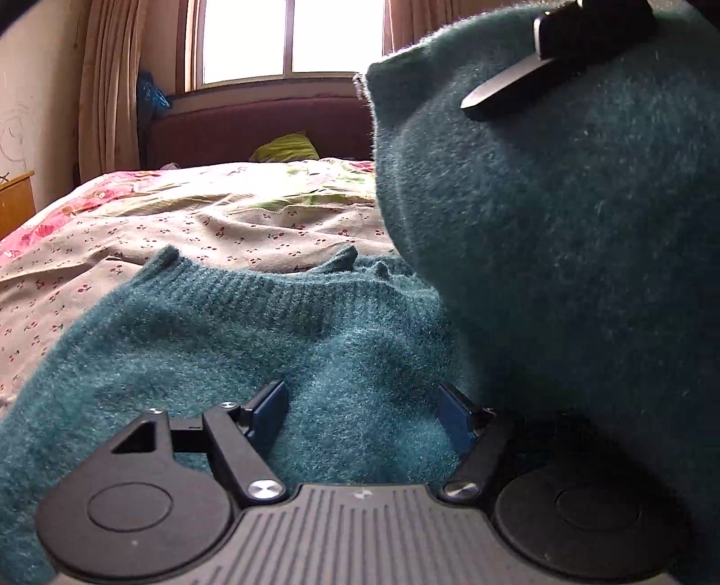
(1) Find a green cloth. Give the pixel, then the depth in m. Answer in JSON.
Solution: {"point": [288, 146], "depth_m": 1.7}
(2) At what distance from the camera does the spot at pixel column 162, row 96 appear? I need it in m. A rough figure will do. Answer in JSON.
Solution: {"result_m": 1.5}
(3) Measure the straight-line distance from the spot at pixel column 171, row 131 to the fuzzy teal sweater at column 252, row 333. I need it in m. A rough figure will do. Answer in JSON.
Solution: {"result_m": 2.2}
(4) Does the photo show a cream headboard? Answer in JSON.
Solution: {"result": false}
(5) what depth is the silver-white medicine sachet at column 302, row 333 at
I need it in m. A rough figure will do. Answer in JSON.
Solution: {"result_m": null}
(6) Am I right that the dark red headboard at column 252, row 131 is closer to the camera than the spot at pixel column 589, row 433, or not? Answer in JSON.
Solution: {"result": false}
